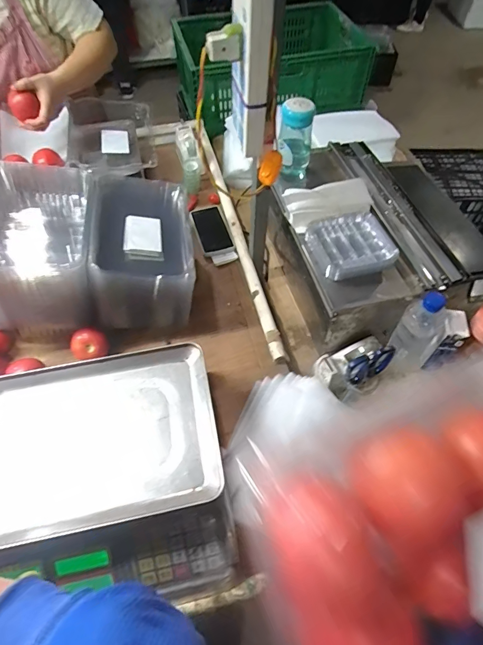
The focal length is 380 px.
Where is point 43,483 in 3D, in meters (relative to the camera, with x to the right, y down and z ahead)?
(-0.262, 0.214, 0.509)

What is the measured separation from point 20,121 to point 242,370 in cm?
74.8

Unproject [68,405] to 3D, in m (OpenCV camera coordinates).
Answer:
(-0.258, 0.123, 0.575)

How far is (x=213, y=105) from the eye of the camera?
119.1cm

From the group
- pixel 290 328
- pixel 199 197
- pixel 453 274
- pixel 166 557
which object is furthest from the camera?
pixel 199 197

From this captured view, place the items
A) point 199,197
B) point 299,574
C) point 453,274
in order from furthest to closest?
1. point 199,197
2. point 453,274
3. point 299,574

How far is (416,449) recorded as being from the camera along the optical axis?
21.8 cm

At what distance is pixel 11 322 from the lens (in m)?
0.72

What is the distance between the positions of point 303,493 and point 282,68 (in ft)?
4.08

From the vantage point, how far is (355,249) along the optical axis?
0.72 m

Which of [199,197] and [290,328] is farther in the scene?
[199,197]

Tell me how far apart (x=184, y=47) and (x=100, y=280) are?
95.3cm

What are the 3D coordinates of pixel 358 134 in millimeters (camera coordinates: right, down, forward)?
(321, -514, 1055)

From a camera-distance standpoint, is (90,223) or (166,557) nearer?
(166,557)

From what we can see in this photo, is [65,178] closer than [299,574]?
No

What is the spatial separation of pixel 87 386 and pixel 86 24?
0.84m

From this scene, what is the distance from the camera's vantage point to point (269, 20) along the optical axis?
1.538 ft

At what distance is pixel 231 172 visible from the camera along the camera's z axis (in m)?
1.10

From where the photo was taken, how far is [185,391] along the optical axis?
0.58 meters

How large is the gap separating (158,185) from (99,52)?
0.46 m

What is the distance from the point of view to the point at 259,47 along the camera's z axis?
1.613 feet

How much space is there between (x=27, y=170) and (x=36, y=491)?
1.907ft

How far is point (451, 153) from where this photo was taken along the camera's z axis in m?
1.56
